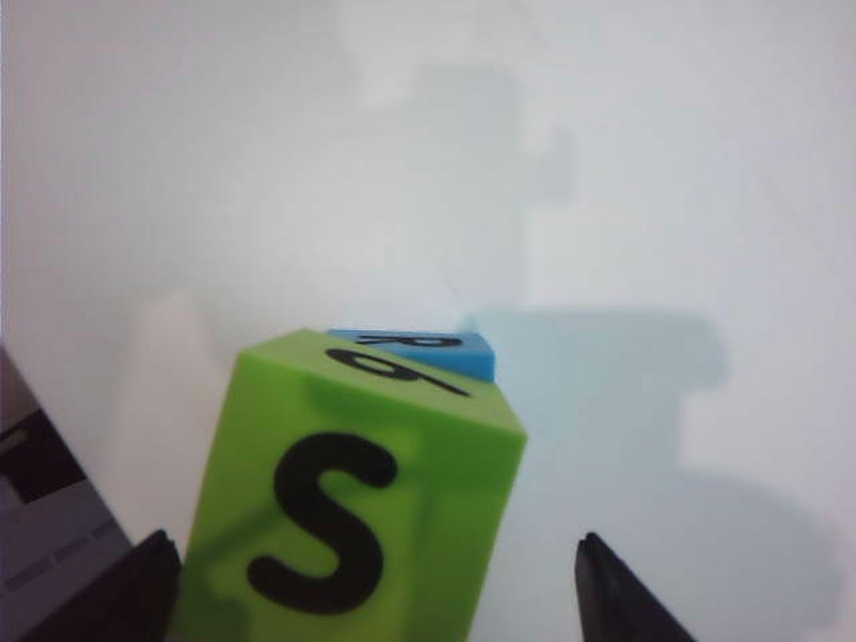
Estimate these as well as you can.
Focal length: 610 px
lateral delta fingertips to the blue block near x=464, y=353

1.5 cm to the right

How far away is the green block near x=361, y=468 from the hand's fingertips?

1.4 cm

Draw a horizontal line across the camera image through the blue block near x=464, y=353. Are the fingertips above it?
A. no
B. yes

A

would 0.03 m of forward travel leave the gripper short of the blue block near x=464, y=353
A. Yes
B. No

A

